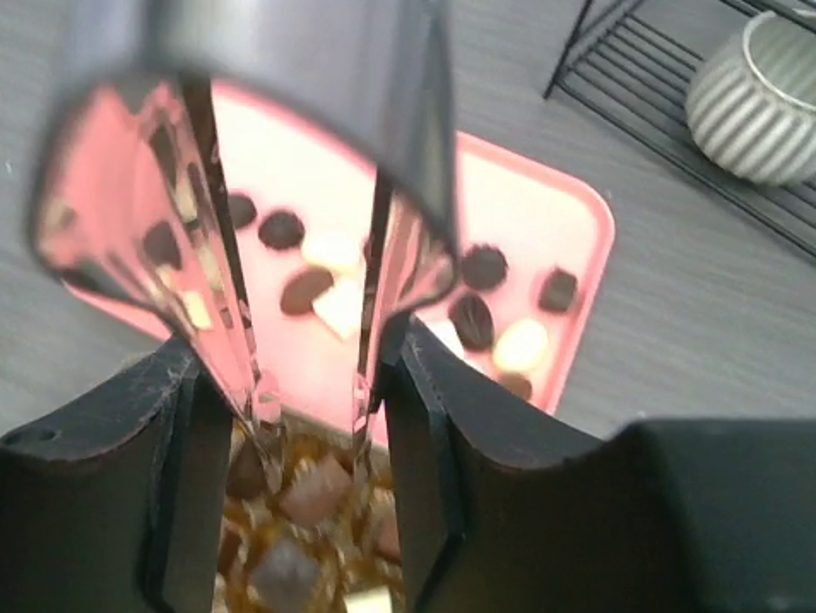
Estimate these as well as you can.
Q1. Does the striped bowl at (777,101) have to shift right or left so it's in the horizontal middle of the photo?
A1. left

Q2. To land on the striped bowl at (777,101), should the pink tray at (543,216) move up or down on screen?
A2. up

Q3. If the striped bowl at (777,101) were picked up and set down at the pink tray at (543,216), which way would it have moved across the image: left or right?
A3. left

